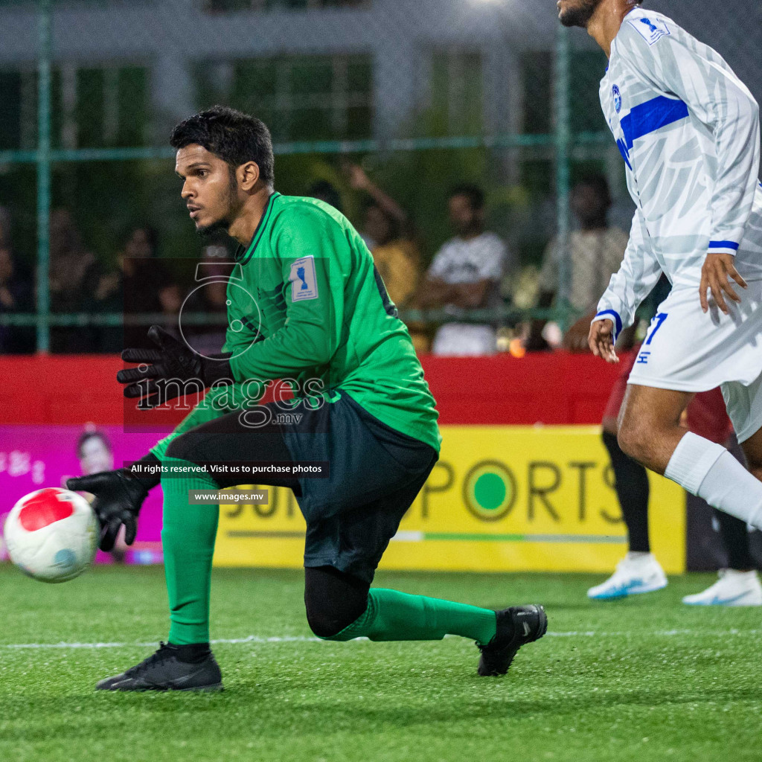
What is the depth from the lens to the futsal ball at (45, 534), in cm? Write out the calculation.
Edges: (3, 534), (98, 534)
Physical size parallel to the image plane ≈ 26.7 cm
Size in the image = 98 − 3 = 95 px
Focal length ≈ 2610 px
Depth = focal length × physical size / size in the image = 2610 × 26.7 / 95 = 733.5 cm
